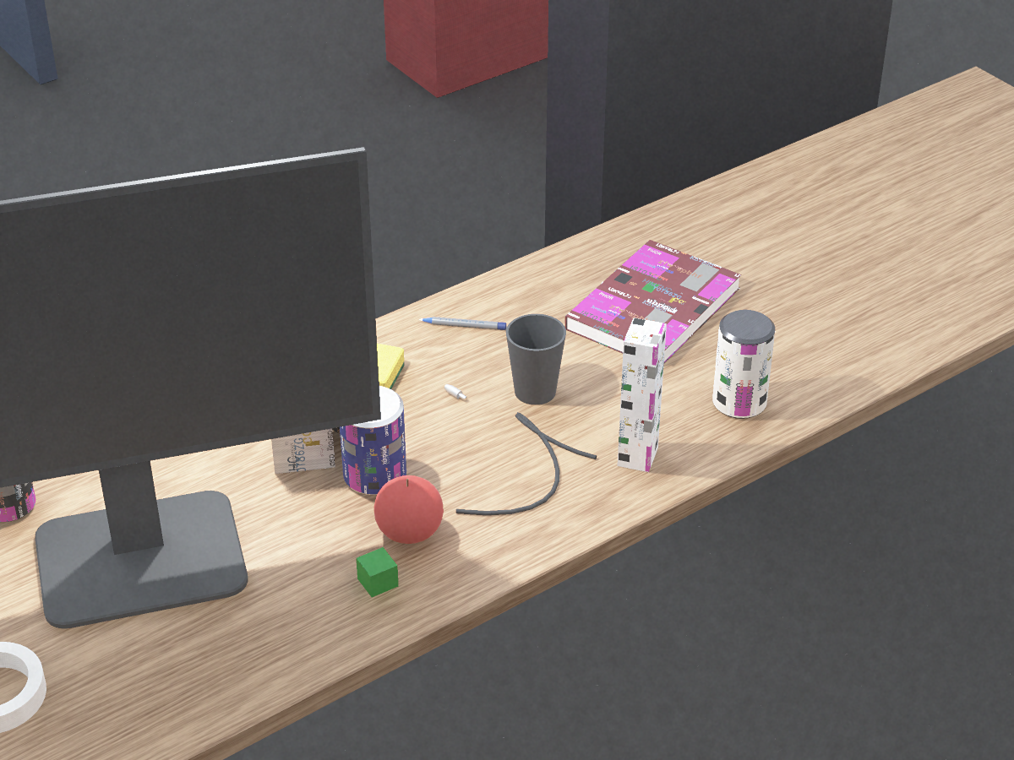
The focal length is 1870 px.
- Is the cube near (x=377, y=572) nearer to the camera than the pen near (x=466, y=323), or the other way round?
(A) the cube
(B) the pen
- A
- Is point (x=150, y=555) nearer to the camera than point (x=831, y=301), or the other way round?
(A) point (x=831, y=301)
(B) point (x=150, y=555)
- B
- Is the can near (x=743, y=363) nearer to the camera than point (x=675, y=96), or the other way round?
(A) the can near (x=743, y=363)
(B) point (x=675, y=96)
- A
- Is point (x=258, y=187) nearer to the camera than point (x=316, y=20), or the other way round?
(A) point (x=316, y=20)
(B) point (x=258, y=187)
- B
